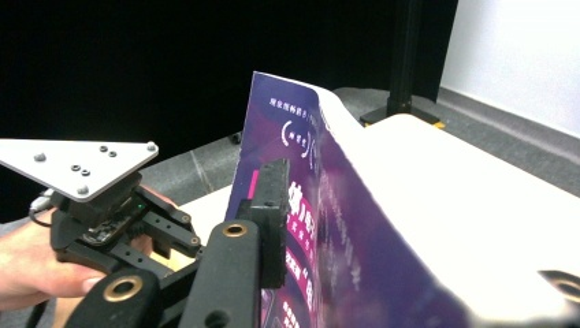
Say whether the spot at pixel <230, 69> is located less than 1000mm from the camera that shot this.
Nope.
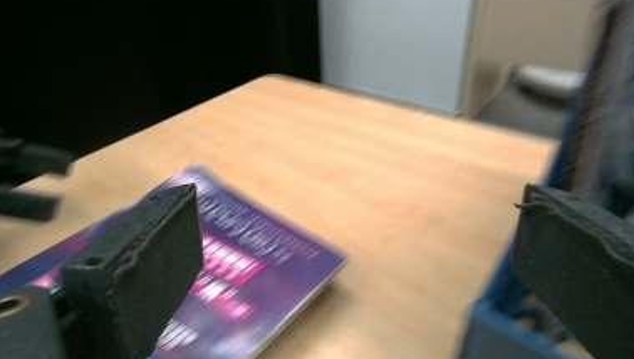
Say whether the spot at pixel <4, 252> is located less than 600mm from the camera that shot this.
Yep.
